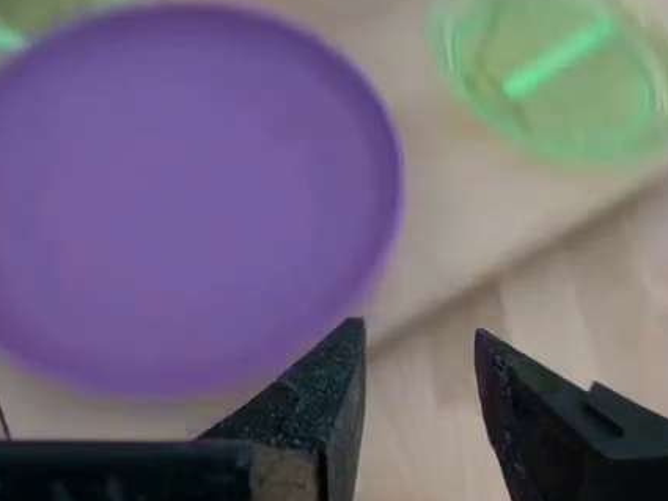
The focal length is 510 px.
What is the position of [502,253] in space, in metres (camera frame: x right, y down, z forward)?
(0.080, 0.001, 0.240)

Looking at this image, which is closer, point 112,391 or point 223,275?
point 112,391

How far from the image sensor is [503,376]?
85mm

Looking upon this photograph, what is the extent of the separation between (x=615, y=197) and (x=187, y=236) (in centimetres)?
21.4

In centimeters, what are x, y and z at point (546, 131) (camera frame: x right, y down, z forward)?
(11.7, -6.6, 27.4)

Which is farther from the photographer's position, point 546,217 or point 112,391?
point 546,217

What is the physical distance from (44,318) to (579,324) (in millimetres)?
257

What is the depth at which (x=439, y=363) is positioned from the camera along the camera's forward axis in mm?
258

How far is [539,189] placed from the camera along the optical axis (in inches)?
10.12

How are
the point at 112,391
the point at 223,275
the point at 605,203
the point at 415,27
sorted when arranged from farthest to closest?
1. the point at 415,27
2. the point at 605,203
3. the point at 223,275
4. the point at 112,391

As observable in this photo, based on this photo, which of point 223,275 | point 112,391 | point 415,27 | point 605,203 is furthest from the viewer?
point 415,27

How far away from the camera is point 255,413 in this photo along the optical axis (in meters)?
0.067

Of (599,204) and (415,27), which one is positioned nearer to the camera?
(599,204)

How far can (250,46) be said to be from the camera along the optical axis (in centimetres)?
25.8

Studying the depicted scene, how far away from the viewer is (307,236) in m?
0.235

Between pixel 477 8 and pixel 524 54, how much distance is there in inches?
1.70

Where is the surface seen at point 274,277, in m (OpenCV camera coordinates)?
(-0.026, 0.012, 0.225)

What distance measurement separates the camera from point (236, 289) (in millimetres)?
221

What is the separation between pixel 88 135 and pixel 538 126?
229mm

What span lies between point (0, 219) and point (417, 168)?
0.188 m

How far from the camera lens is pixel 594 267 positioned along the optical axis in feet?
0.944

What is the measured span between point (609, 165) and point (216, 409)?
0.758 feet

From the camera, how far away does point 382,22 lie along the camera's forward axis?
0.300 meters
